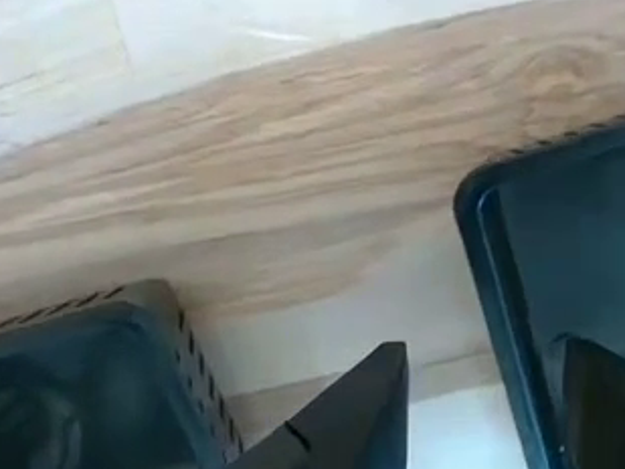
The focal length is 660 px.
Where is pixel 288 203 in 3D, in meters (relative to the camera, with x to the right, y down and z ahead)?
(-0.006, -0.008, 0.178)

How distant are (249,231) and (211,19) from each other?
0.176 ft

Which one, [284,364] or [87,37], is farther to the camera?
[284,364]

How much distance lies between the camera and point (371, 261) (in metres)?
0.183

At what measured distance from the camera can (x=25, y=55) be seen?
0.549 feet

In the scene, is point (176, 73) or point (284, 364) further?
point (284, 364)

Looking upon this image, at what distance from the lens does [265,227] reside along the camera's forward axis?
18.0cm

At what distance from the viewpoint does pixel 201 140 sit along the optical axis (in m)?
0.173

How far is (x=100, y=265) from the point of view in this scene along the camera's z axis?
0.605 feet

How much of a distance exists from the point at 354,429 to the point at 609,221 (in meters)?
0.129

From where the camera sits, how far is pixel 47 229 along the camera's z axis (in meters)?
0.182

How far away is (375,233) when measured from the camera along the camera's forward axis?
0.590 ft

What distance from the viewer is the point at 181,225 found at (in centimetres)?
18.0

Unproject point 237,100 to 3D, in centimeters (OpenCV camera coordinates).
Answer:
(-1.8, -3.3, 16.9)

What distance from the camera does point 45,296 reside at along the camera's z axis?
0.188 meters

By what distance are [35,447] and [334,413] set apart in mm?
153

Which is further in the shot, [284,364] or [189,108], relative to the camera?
[284,364]

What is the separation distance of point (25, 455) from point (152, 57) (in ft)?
0.395

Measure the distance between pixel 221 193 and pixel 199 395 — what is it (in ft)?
0.175

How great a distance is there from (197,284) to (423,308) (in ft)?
0.208

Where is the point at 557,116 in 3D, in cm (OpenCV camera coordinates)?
(6.5, -3.2, 16.8)
